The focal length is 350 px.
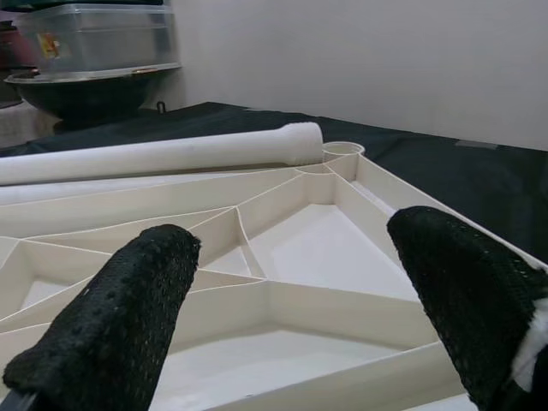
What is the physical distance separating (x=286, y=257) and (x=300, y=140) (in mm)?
166

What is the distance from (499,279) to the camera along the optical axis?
0.06m

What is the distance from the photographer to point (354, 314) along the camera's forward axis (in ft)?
0.63

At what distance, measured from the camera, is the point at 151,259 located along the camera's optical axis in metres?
0.07

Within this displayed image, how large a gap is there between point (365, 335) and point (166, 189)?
238 millimetres

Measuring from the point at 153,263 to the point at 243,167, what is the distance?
331 mm

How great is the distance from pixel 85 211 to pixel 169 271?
29.0 centimetres

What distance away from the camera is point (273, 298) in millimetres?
203

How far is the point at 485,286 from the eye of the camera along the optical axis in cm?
6.5

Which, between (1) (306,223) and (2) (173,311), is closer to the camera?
(2) (173,311)

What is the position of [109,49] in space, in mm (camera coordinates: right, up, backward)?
(-384, 358, -799)

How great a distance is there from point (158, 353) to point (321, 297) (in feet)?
0.43

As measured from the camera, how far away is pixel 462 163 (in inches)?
18.52

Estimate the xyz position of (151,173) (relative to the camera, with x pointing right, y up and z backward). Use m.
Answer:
(-0.136, 0.034, -0.382)

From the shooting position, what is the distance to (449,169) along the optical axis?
455 millimetres

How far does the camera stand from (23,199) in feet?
1.06

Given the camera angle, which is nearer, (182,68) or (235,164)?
(235,164)

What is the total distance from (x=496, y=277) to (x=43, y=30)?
102.0 centimetres

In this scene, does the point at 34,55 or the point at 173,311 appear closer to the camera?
the point at 173,311

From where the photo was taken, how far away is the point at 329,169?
1.239 feet

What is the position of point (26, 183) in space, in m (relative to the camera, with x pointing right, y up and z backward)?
(-0.252, 0.021, -0.351)

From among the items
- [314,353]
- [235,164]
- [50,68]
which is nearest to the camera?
[314,353]

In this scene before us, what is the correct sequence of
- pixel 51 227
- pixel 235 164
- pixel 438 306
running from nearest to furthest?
pixel 438 306, pixel 51 227, pixel 235 164
